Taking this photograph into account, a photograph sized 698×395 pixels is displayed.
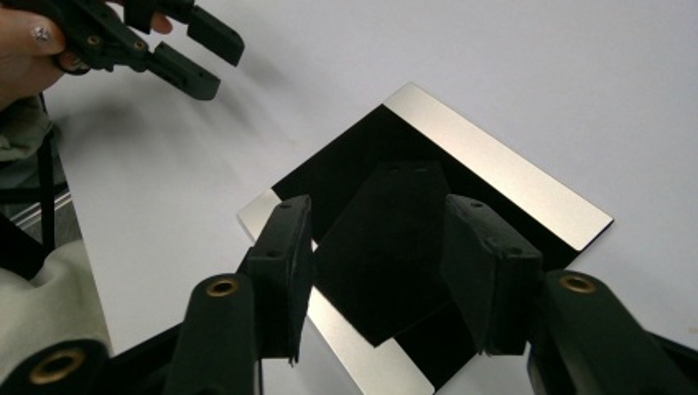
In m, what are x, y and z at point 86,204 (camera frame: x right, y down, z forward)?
(-0.209, 0.006, 0.284)

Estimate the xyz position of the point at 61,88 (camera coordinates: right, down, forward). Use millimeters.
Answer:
(-297, -113, 368)

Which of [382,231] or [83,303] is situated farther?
[83,303]

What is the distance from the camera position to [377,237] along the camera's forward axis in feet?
0.697

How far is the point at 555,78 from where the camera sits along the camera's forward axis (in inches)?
9.73

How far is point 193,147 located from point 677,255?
31.9 cm

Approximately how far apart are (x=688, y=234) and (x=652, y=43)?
144 mm

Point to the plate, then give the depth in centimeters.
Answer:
(494, 173), 22.0 centimeters

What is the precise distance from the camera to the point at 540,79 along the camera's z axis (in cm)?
24.9

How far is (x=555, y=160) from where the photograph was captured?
0.217m

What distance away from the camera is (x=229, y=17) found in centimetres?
36.8

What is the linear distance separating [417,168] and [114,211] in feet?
0.758

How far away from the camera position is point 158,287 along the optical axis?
0.235m

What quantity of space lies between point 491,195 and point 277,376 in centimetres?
15.9

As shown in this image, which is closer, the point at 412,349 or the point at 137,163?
the point at 412,349

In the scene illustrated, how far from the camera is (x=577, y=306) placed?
0.061m

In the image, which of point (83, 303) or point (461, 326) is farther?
point (83, 303)

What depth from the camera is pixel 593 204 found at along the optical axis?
0.651ft
